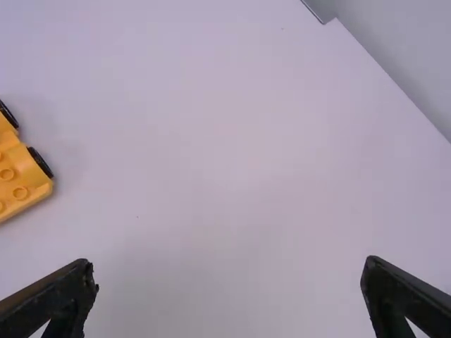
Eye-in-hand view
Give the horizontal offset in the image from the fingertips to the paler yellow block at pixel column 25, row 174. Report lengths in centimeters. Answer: Looks like 13.6 centimeters left.
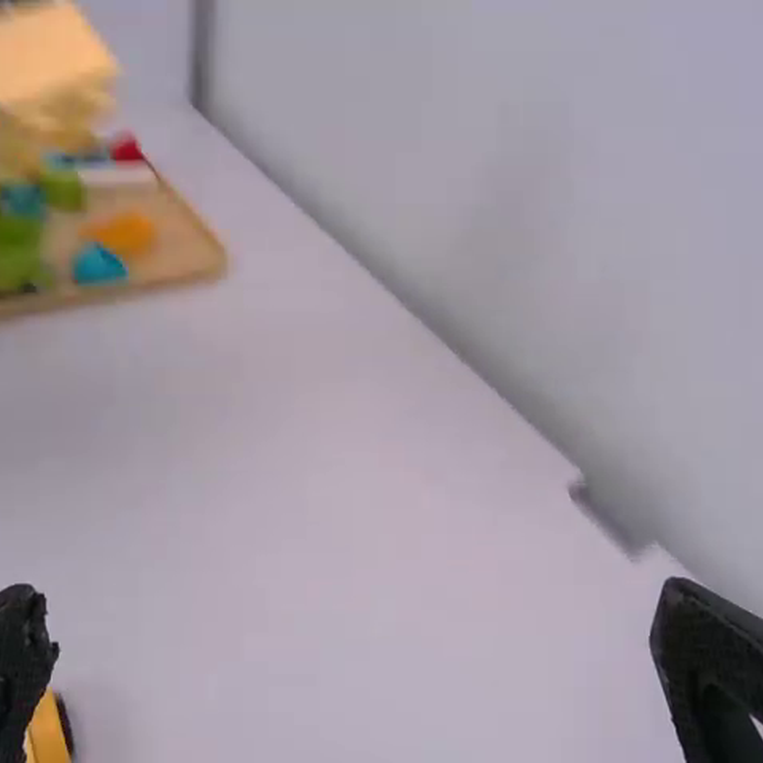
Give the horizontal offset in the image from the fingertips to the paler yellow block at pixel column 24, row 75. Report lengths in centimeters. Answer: Looks like 6.8 centimeters left.
